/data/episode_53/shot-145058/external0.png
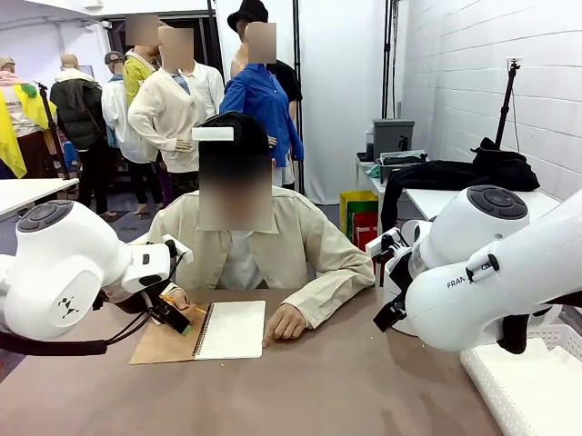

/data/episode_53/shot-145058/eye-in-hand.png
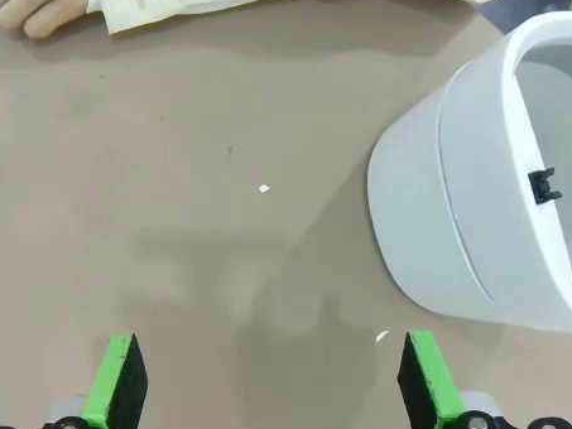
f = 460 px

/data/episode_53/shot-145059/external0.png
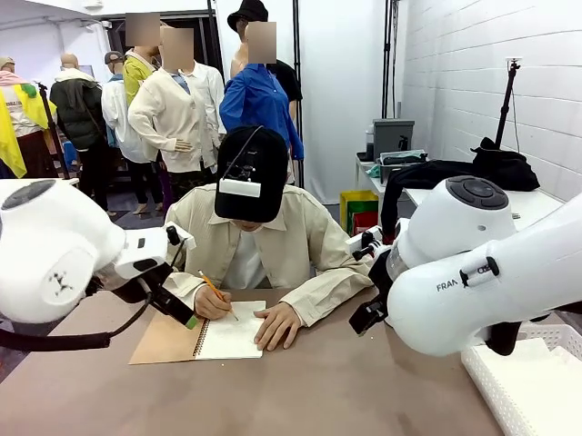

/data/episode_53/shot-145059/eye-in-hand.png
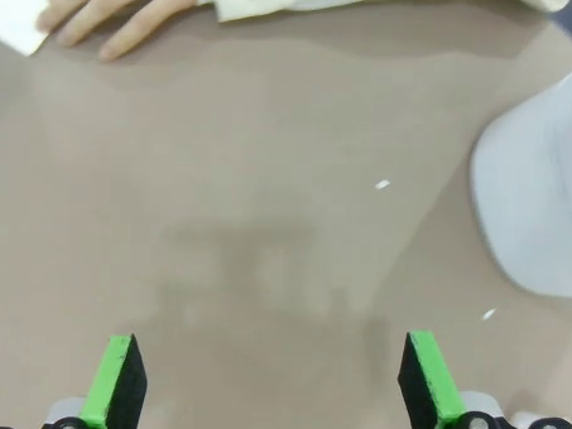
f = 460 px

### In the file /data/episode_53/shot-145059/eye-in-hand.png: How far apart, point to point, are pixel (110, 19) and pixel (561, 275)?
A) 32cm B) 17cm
A)

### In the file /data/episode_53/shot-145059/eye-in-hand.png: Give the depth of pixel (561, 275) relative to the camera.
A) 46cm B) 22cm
B)

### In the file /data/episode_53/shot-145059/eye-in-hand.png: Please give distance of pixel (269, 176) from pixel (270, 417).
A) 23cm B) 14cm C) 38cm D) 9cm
B)

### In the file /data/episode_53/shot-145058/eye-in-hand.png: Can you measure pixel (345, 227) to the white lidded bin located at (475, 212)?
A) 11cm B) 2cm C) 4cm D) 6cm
A)

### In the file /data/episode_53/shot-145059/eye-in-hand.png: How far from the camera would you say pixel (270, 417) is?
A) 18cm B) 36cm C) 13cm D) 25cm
D)

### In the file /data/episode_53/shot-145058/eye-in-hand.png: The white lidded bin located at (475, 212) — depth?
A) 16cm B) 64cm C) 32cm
A)

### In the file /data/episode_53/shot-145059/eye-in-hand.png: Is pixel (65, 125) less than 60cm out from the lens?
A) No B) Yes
B)

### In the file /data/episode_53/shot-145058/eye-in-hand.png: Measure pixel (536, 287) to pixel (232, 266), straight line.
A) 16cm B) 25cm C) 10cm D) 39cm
A)

